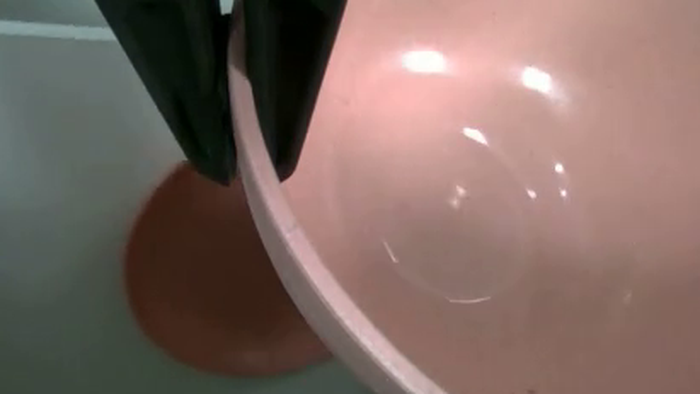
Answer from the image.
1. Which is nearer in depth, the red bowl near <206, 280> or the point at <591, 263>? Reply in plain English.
Of the red bowl near <206, 280> and the point at <591, 263>, the shallower in depth is the point at <591, 263>.
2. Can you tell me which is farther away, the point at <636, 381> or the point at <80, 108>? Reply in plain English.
For the point at <636, 381> versus the point at <80, 108>, the deeper object is the point at <80, 108>.
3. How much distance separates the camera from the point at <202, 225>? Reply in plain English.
The depth of the point at <202, 225> is 28.3 cm.
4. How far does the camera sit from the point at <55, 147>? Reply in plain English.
Looking through the camera, the point at <55, 147> is about 24.1 cm away.
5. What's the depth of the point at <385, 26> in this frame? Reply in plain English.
The depth at the point at <385, 26> is 16.1 cm.
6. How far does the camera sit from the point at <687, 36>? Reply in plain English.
The point at <687, 36> sits 16.3 cm from the camera.
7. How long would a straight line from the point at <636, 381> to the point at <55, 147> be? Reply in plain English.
Straight-line distance, the point at <636, 381> to the point at <55, 147>: 23.4 cm.
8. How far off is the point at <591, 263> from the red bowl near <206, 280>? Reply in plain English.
Going straight from the red bowl near <206, 280> to the point at <591, 263> covers 19.9 cm.
